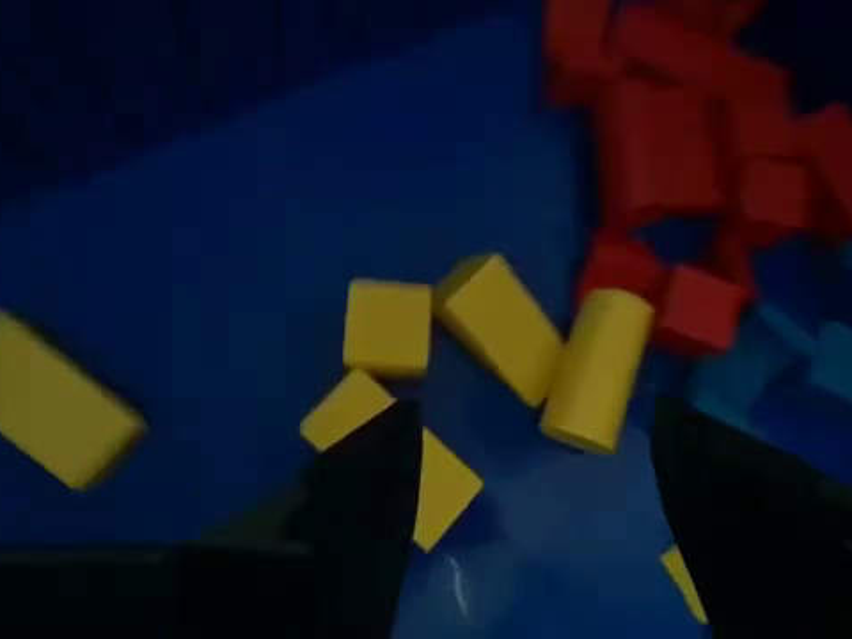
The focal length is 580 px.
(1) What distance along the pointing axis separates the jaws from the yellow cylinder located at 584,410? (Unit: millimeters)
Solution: 95 millimeters
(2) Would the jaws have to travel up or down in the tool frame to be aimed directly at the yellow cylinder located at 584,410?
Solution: down
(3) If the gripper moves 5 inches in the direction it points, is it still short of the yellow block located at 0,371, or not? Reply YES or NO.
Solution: NO
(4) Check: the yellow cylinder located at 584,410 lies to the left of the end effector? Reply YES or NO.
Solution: NO
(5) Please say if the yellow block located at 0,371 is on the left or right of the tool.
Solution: left
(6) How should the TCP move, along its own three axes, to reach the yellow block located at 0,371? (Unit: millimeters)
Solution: 176 millimeters to the left, 26 millimeters down, 79 millimeters forward
